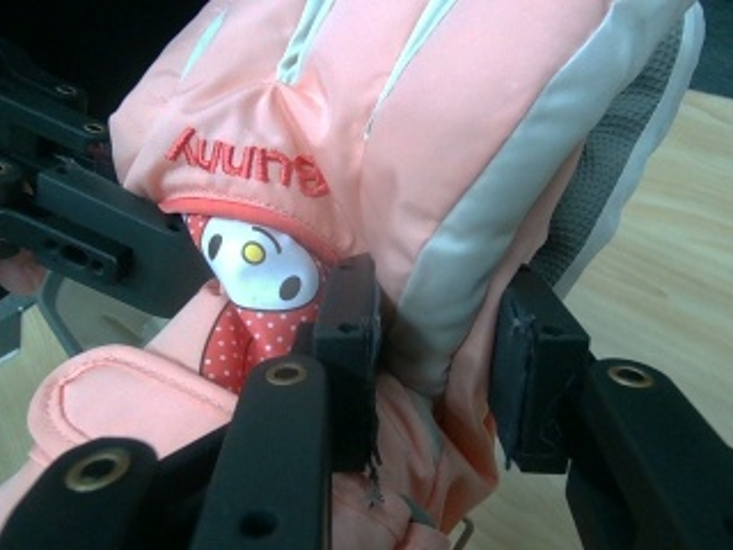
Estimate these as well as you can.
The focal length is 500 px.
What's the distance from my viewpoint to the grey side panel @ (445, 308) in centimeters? 9.0
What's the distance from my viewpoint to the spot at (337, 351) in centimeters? 7.3
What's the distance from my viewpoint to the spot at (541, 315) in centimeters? 8.1
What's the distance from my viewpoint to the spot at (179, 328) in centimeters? 9.1
